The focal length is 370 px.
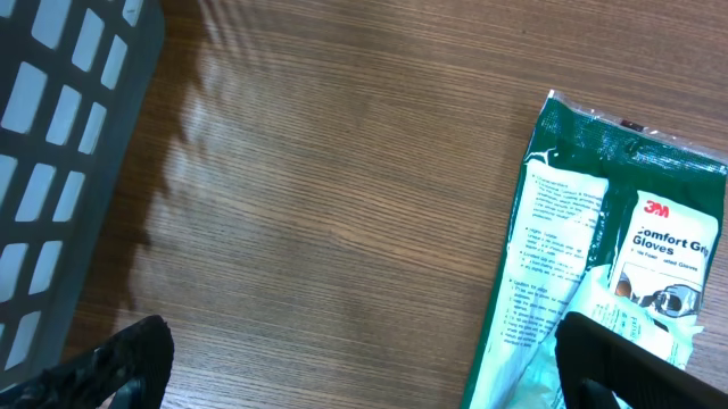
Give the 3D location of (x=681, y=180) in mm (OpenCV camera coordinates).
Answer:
(207, -17, 236)

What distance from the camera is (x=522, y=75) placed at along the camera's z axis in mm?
248

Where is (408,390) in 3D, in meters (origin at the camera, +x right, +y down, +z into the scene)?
(0.030, 0.116, 0.232)

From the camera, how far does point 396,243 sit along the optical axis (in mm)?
238

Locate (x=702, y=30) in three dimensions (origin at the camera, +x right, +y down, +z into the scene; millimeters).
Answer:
(236, -122, 253)

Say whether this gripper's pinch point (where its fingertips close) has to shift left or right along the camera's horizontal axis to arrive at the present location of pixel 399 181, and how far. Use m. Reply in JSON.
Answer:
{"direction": "right", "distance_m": 0.026}

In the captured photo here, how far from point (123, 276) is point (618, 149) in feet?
1.08

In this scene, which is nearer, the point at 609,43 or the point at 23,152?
the point at 23,152

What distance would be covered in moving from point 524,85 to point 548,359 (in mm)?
177

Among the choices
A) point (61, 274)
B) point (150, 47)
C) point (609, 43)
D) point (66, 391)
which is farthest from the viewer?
point (609, 43)

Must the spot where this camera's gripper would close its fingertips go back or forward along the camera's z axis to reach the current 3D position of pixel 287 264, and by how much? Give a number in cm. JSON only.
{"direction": "forward", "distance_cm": 14.1}

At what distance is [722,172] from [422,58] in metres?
0.21

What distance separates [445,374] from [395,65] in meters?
0.20

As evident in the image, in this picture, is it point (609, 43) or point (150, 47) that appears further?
point (609, 43)

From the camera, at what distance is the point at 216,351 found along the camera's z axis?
0.23 metres

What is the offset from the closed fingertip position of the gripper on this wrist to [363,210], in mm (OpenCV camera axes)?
(2, -31, 144)

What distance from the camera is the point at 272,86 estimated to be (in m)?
0.24

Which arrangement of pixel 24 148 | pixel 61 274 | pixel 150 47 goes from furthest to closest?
pixel 150 47
pixel 61 274
pixel 24 148

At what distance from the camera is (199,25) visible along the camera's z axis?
0.809ft

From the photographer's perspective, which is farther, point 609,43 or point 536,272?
point 609,43

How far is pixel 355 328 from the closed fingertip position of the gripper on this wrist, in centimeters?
14.5

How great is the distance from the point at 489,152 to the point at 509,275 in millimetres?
80

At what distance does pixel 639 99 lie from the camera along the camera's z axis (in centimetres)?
24.9

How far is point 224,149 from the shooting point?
0.24 meters

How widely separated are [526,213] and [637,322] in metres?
0.09

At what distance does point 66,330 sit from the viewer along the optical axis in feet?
0.73

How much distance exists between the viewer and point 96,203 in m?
0.21
